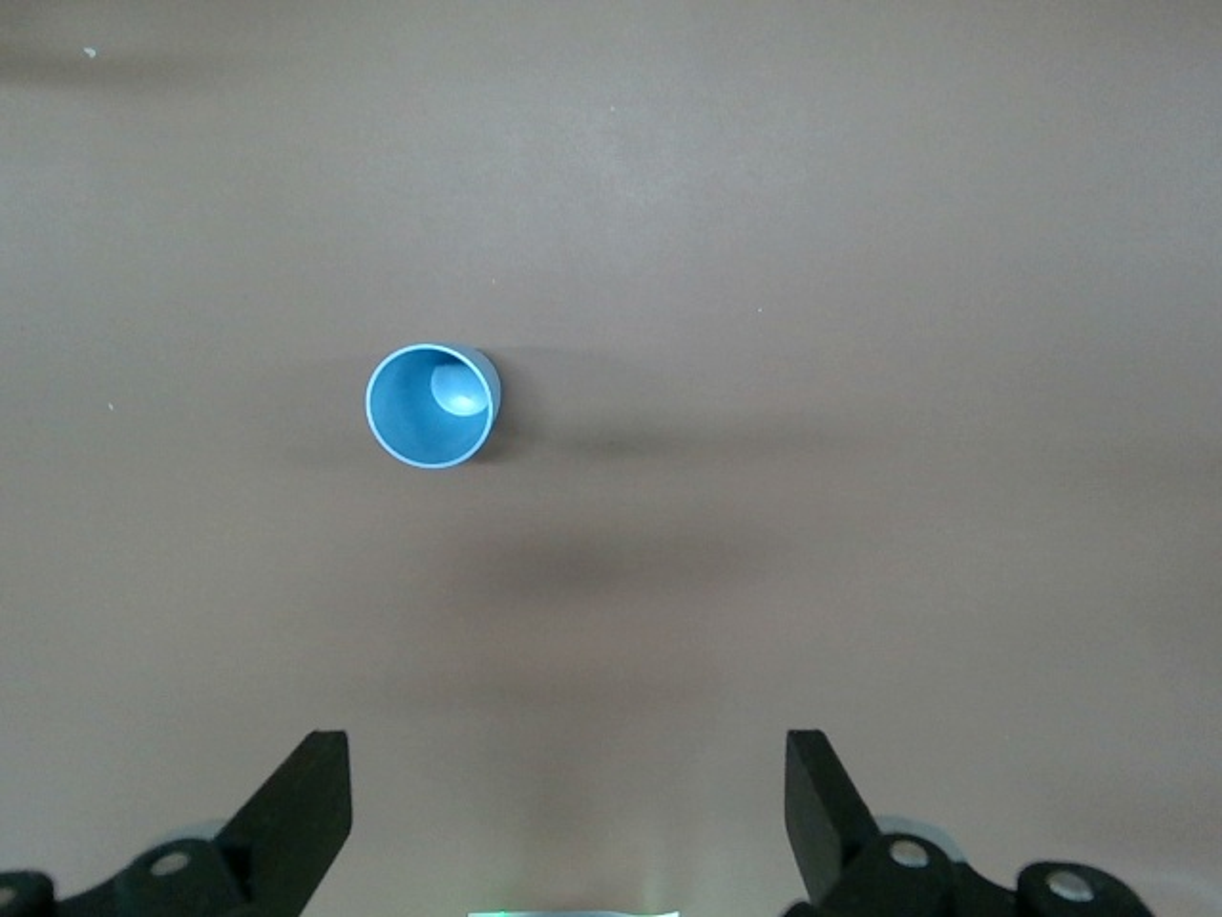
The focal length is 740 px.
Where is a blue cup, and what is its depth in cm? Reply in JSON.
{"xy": [434, 392], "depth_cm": 55.2}
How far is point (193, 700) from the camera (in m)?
0.639
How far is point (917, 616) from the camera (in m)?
0.616
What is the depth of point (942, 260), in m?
0.532
